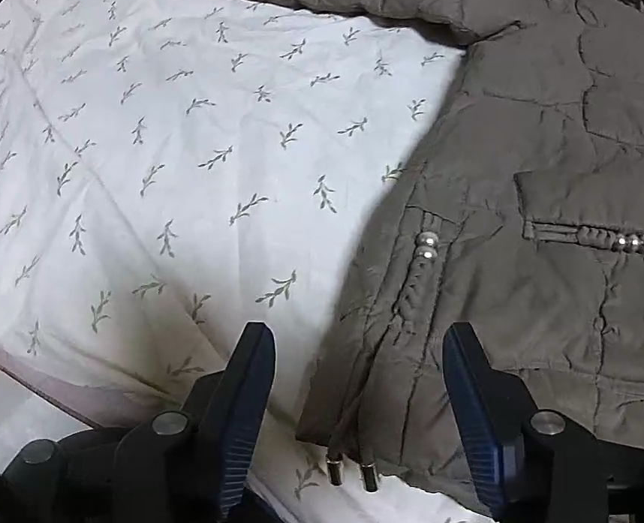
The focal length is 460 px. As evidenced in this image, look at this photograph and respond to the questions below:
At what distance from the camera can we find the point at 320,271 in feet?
0.88

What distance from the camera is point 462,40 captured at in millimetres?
363

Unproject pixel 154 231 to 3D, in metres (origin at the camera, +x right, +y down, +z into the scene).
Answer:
(-0.106, -0.017, 0.278)

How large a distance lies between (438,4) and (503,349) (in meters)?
0.31

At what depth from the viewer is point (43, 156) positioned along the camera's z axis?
0.31m

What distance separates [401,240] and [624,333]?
13.1 cm

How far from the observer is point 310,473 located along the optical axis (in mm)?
214

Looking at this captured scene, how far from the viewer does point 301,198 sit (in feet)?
0.96

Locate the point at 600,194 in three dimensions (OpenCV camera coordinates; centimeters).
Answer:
(17.6, -3.9, 25.3)

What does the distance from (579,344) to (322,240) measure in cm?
15.7

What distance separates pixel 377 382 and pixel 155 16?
1.401ft

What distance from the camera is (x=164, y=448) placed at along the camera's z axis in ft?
0.24

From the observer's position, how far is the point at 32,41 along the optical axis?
0.41m

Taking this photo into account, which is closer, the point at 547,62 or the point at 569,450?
the point at 569,450

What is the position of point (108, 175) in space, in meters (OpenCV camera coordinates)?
(-0.156, -0.059, 0.308)

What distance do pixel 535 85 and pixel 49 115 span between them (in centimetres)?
41.2

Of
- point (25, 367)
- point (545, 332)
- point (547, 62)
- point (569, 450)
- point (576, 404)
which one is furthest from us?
point (547, 62)

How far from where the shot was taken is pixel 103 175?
30.8 centimetres

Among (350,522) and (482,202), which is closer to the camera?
(350,522)

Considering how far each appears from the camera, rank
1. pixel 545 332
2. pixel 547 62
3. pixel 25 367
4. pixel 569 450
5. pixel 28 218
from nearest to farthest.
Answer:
pixel 569 450 < pixel 545 332 < pixel 25 367 < pixel 28 218 < pixel 547 62

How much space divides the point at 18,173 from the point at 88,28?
213mm

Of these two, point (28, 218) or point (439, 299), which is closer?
point (439, 299)

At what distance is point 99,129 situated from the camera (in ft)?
1.10
